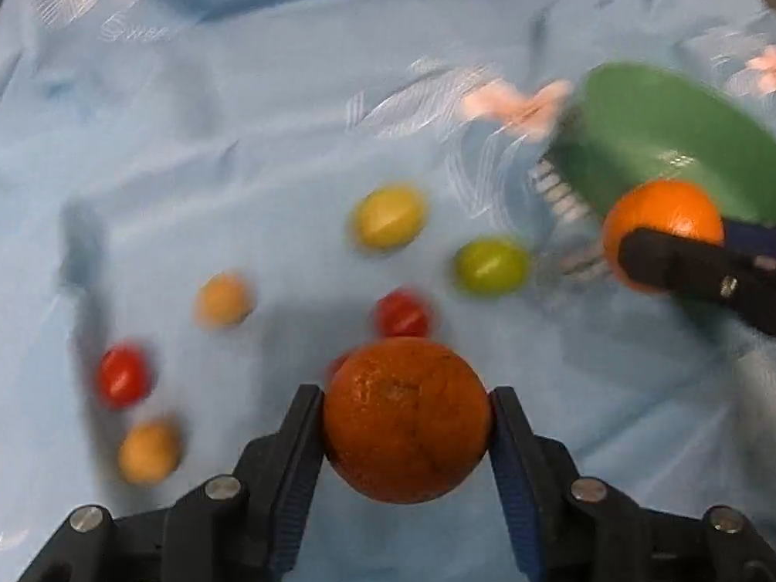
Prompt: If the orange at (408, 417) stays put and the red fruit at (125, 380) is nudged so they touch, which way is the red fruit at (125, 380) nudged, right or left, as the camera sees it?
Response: right

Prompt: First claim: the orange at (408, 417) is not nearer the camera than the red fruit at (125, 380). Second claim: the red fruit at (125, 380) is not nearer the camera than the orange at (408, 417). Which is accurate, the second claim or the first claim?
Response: the second claim

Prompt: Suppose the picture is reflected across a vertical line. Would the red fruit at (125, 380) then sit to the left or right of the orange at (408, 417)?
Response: right

